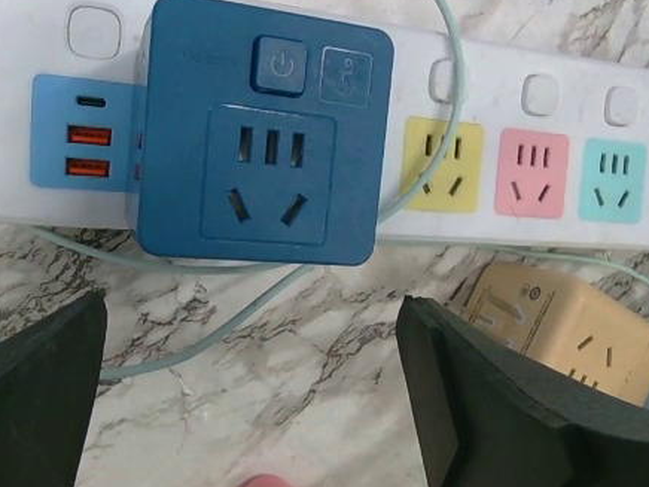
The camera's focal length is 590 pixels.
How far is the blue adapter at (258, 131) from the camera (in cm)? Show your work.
True size ≈ 5.7 cm
Edges: (245, 259), (271, 9)
Size in pixels = √((271 - 245)² + (259 - 9)²) = 251 px
Distance = focal length × true size / size in pixels = 590 × 5.7 / 251 = 13.4 cm
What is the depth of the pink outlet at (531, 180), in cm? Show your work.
True size ≈ 3.3 cm
Edges: (528, 216), (536, 133)
Size in pixels = √((536 - 528)² + (216 - 133)²) = 83 px
Distance = focal length × true size / size in pixels = 590 × 3.3 / 83 = 23.5 cm
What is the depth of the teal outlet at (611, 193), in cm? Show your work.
True size ≈ 3.3 cm
Edges: (609, 221), (617, 142)
Size in pixels = √((617 - 609)² + (221 - 142)²) = 79 px
Distance = focal length × true size / size in pixels = 590 × 3.3 / 79 = 24.6 cm
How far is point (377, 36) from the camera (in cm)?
14.1
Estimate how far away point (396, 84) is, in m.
0.210
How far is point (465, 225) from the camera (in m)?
0.225
